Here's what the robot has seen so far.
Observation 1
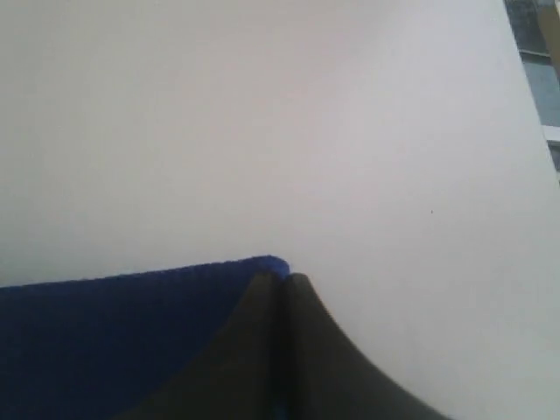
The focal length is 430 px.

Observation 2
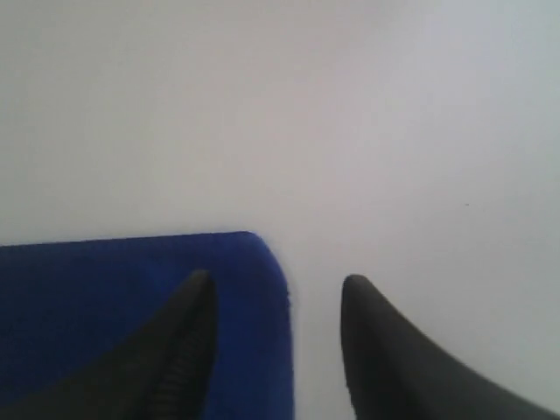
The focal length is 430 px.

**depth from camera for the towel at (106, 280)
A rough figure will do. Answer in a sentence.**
Measured from the camera, the towel at (106, 280) is 18 cm away.

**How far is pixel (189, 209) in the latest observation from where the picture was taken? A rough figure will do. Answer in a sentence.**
Pixel (189, 209) in the latest observation lies at roughly 20 cm from the camera.

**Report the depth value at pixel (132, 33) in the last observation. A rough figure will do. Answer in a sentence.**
Measured from the camera, pixel (132, 33) in the last observation is 24 cm away.

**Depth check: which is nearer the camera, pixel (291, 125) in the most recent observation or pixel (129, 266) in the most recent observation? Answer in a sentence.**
Of the two, pixel (291, 125) in the most recent observation and pixel (129, 266) in the most recent observation, the one nearest the camera is pixel (129, 266) in the most recent observation.

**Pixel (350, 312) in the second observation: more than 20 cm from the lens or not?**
No

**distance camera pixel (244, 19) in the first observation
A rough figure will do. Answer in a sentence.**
The camera is separated from pixel (244, 19) in the first observation by 31 cm.

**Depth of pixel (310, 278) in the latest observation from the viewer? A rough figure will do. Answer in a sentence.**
The camera is separated from pixel (310, 278) in the latest observation by 20 cm.

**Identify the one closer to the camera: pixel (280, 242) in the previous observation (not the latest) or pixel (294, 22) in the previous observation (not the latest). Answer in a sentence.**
Between pixel (280, 242) in the previous observation (not the latest) and pixel (294, 22) in the previous observation (not the latest), the one that comes first in depth is pixel (280, 242) in the previous observation (not the latest).

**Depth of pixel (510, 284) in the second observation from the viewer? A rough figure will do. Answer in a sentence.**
The depth at pixel (510, 284) in the second observation is 21 cm.

